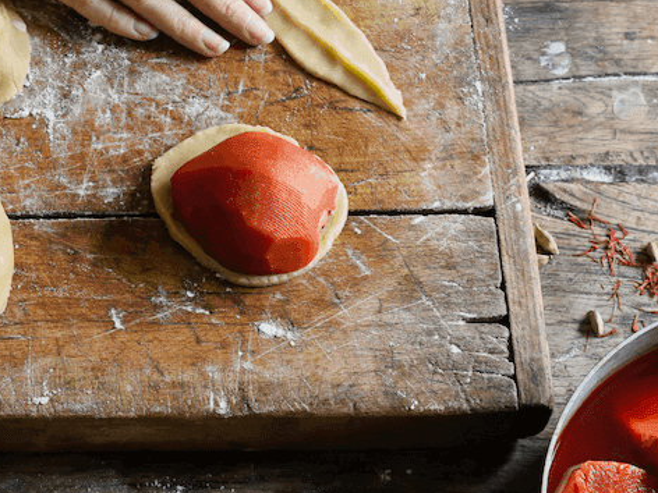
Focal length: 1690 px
### How far does the camera sit from the weathered wood plank at (130,255)? Measure in mm. Return JSON.
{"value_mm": 851}

### Tell me if the red cooked fruit at (255,202) is beyond 500 mm from the camera. Return JSON.
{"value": true}

### The red cooked fruit at (255,202) and the weathered wood plank at (130,255): distance? Measure in mm. Return JSON.
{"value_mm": 73}

